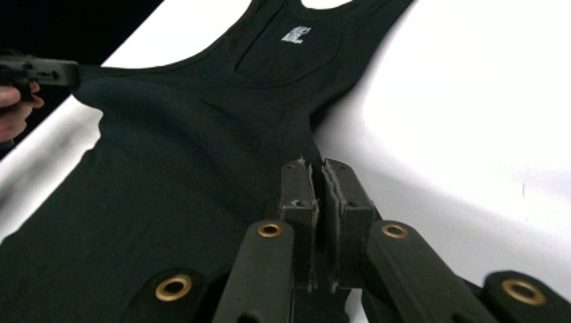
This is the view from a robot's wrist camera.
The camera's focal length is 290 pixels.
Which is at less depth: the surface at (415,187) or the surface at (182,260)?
Pretty sure it's the surface at (415,187).

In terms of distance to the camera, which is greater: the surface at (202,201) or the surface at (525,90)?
The surface at (202,201) lies farther out.

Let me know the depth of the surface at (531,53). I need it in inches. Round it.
Somewhere near 7 inches.

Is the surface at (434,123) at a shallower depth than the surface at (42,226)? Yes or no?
yes

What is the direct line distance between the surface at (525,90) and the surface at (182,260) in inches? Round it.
Just about 9 inches.

